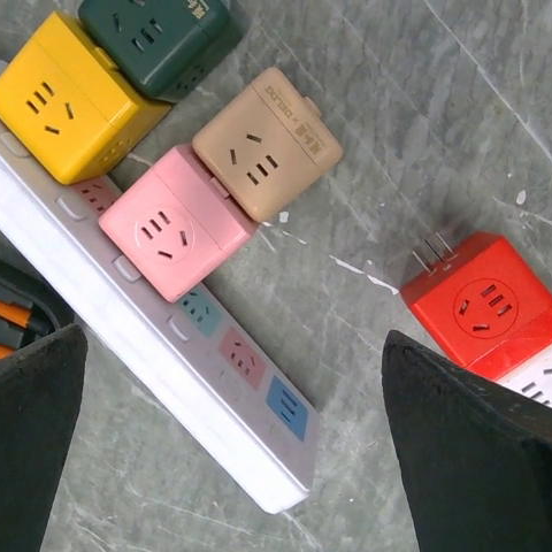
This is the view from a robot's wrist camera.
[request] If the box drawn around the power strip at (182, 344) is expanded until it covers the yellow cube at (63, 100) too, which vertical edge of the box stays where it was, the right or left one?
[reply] right
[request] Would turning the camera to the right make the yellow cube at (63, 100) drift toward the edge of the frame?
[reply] yes
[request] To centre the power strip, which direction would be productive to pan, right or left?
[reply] left
